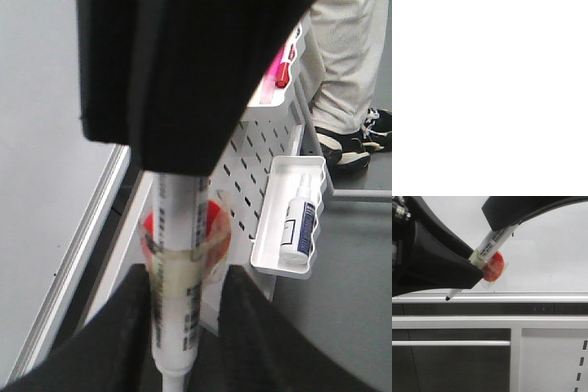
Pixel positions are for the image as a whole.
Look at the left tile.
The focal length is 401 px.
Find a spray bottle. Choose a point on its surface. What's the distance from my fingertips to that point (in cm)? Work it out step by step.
Where the fingertips would meet: pixel (186, 294), depth ≈ 11.6 cm
Spray bottle: pixel (297, 224), depth ≈ 58.4 cm
Ahead = object depth - fingertip depth = 58.4 - 11.6 = 46.8 cm
Right of the fingertips ≈ 16.0 cm
Down from the fingertips ≈ 3.3 cm
Straight-line distance = sqrt(ahead^2 + right^2 + down^2) = sqrt(46.8^2 + 16.0^2 + 3.3^2) = 49.6 cm
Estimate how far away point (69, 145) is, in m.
0.289
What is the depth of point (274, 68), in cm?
50.6
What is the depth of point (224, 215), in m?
0.115
